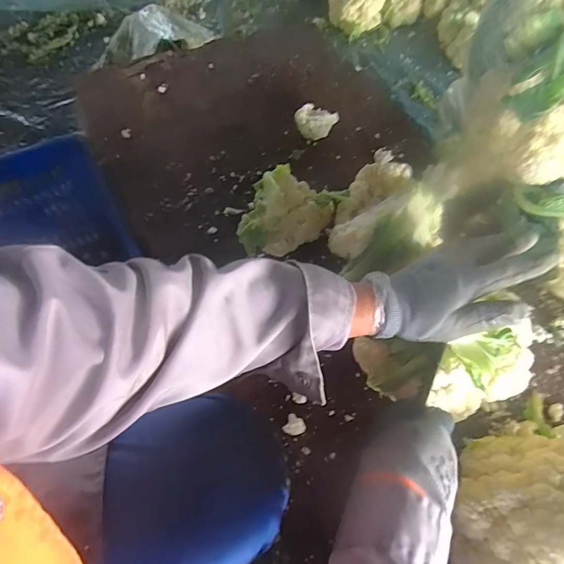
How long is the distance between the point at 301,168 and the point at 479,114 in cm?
27.6

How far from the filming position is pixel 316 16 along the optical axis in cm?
125.0

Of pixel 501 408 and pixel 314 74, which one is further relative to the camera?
pixel 314 74

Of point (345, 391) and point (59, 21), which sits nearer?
point (345, 391)

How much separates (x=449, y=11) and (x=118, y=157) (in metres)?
1.042

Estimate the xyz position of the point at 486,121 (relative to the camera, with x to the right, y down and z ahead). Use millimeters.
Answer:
(246, -193, 493)

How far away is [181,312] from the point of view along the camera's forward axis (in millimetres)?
301

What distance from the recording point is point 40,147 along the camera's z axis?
2.377 ft

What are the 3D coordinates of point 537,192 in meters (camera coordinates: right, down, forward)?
(0.304, -0.107, 0.489)

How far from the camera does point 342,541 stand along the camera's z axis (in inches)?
11.26

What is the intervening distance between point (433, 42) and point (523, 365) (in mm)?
1134

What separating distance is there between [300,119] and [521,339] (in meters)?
0.454

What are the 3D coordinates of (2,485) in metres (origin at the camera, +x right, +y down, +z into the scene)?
(-0.116, 0.085, 0.170)

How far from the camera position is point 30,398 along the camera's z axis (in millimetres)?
206

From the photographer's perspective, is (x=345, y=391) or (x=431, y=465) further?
(x=345, y=391)

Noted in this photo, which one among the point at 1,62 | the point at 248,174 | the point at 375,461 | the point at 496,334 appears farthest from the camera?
the point at 1,62

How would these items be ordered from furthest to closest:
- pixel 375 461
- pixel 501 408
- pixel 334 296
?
1. pixel 501 408
2. pixel 334 296
3. pixel 375 461

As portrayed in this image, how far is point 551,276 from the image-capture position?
0.510 meters

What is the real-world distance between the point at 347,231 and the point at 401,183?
11.0cm

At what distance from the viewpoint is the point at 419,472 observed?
0.310 meters

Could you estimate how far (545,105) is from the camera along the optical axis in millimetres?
427

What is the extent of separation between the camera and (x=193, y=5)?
4.155 feet
